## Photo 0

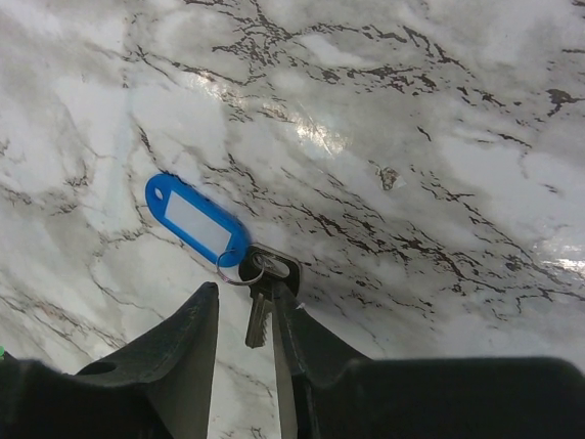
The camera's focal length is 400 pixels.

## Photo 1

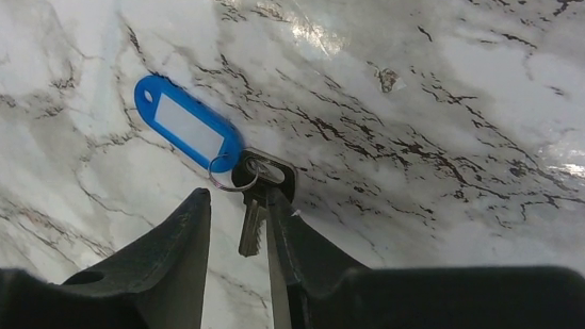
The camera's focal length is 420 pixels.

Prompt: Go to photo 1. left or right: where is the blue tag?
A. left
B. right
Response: A.

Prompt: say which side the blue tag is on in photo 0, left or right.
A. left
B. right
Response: A.

